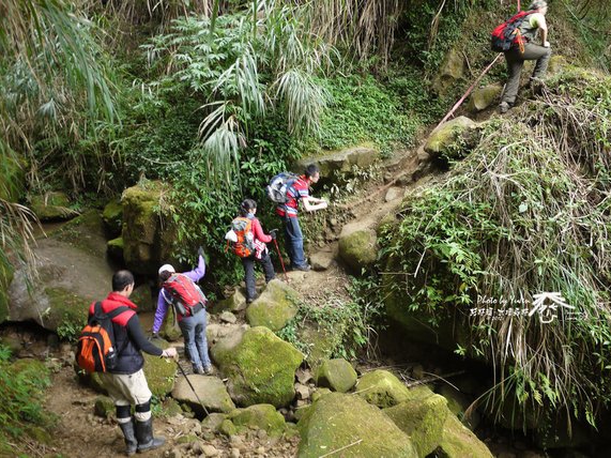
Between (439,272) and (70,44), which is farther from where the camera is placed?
(439,272)

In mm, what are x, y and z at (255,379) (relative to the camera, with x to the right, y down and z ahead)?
(-502, 1506, 4774)

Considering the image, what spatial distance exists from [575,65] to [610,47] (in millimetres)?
2012

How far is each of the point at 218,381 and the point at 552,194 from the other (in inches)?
162

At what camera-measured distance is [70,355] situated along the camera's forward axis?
563 centimetres

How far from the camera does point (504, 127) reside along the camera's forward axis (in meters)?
5.85

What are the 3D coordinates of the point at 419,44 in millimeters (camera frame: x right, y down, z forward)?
(1907, -3072, 7851)

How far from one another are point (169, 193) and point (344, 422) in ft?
12.5

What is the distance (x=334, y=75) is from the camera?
7.58 meters

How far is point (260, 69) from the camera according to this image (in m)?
6.51

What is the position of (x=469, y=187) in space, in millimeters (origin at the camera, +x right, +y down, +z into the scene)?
(1853, -466, 5320)

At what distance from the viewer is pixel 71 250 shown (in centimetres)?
668

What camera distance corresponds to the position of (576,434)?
5.26 m

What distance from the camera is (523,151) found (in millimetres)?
5453

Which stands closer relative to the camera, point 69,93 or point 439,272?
point 439,272

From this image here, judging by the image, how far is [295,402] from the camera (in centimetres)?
493

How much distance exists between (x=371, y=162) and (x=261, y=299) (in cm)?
270

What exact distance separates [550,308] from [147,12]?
7535mm

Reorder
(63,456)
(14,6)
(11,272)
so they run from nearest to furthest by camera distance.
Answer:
(14,6), (63,456), (11,272)

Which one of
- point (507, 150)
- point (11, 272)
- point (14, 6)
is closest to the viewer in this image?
point (14, 6)

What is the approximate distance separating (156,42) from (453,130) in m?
4.45

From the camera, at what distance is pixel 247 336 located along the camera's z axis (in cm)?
497
